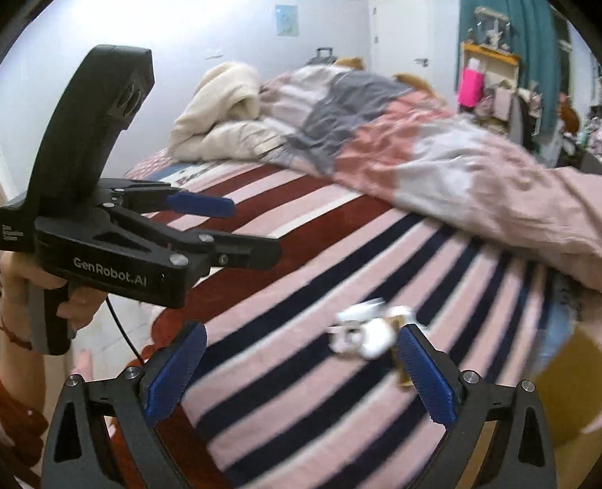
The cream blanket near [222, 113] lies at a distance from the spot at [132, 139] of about one hundred sixty-two centimetres.
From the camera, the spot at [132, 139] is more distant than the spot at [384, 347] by one hundred thirty centimetres.
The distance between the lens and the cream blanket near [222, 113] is sixty-two centimetres.
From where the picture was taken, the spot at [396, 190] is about forty-five centimetres away.
